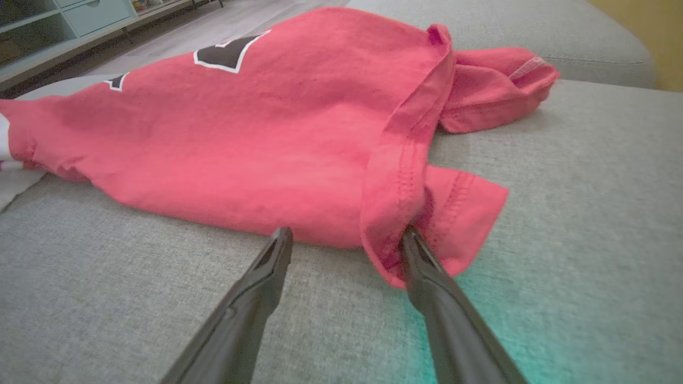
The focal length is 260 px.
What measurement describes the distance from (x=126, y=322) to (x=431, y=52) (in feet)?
0.715

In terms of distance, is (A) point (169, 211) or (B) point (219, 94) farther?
(B) point (219, 94)

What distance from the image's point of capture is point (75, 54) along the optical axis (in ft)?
5.470

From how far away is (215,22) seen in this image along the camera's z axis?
77.92 inches

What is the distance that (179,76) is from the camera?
15.9 centimetres

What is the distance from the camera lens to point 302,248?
118mm

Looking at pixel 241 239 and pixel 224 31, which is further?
pixel 224 31

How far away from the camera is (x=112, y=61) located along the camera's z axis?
1595 millimetres

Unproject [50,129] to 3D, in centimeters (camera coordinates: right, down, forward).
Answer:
(-19.9, -5.8, 16.9)

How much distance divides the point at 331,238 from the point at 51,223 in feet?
0.551

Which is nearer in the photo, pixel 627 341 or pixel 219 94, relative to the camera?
pixel 627 341

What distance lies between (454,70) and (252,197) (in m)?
0.139

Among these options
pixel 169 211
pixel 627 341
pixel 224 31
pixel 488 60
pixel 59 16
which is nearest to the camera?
pixel 627 341

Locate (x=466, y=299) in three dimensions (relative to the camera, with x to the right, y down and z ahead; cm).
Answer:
(3.4, 2.4, 7.2)

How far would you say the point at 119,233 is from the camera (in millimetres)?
135

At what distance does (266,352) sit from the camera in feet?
0.307

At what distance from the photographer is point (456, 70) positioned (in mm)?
160

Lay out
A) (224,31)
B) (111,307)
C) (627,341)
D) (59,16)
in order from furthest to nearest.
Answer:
(224,31) > (59,16) > (111,307) > (627,341)

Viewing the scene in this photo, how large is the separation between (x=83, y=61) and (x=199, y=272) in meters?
2.540

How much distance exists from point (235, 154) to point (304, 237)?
0.224 feet

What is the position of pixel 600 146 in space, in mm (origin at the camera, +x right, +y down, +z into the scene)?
(155, -41, 152)

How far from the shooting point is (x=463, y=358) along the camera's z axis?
0.200 feet

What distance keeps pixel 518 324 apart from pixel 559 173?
0.306 ft
